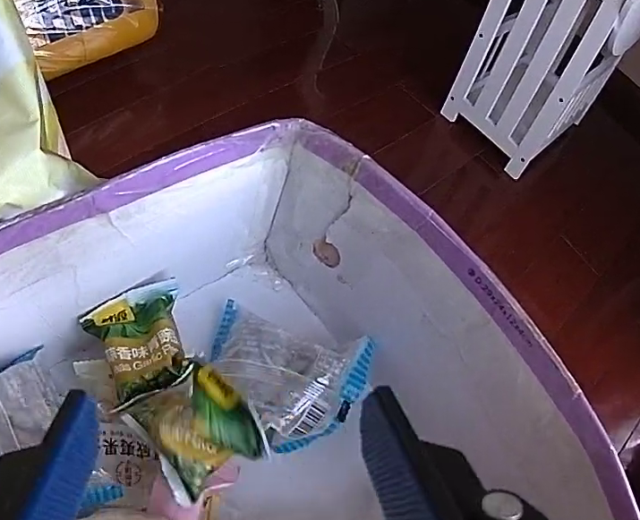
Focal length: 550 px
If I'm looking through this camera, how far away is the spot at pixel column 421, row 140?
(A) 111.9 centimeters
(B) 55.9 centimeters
(A)

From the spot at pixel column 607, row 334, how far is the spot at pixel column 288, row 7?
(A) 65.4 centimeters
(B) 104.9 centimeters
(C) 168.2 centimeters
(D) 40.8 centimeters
(B)

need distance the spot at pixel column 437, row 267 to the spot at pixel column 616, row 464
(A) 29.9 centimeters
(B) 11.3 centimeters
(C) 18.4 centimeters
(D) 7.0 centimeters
(B)

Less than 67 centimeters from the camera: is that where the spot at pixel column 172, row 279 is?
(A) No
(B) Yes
(B)

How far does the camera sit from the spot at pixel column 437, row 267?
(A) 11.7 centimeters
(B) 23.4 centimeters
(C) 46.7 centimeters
(B)

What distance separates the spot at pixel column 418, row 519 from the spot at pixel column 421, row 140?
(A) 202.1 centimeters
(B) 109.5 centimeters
(B)

